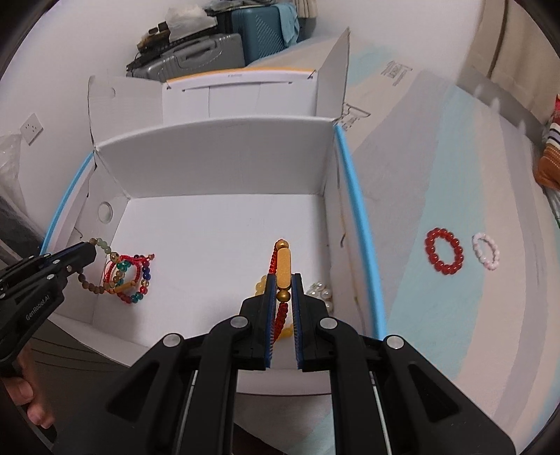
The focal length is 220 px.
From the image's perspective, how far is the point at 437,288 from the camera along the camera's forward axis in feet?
0.737

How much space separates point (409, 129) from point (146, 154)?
1.766 ft

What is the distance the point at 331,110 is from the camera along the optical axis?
0.791 ft

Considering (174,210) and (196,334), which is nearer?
(196,334)

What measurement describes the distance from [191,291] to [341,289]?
167 millimetres

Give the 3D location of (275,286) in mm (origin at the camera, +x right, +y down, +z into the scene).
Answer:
(-5, 29, 106)

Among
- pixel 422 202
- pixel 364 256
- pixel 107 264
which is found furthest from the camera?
pixel 422 202

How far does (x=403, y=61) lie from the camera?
67.0cm

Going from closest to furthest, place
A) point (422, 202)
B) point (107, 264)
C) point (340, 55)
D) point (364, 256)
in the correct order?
point (364, 256), point (340, 55), point (107, 264), point (422, 202)

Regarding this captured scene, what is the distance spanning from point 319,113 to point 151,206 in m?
0.330

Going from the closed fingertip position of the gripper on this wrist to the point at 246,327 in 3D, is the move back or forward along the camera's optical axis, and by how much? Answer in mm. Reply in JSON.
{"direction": "back", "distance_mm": 57}

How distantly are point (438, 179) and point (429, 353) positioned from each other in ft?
1.012

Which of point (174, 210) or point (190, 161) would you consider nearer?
point (190, 161)

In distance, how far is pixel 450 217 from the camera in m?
0.284

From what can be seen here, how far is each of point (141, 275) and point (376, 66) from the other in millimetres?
996

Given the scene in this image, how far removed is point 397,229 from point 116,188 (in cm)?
43.7

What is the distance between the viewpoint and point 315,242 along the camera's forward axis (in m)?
0.262

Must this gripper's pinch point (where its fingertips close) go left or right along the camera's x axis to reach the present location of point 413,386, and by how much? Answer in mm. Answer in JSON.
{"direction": "right", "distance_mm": 35}

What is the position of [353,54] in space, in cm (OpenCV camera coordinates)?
(29.7, -76.4, 68.3)

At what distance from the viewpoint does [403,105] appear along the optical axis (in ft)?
1.612

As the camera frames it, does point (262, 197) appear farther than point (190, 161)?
Yes

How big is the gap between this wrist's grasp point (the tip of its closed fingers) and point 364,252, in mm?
53

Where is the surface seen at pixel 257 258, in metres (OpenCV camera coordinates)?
(-0.033, 0.035, 0.252)

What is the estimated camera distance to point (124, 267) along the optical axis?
23.4 cm

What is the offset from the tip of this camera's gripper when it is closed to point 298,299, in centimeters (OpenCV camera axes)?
(0.4, -0.4, -3.6)

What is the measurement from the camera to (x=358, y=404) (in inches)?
1.53

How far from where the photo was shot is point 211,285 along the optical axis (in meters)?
0.234
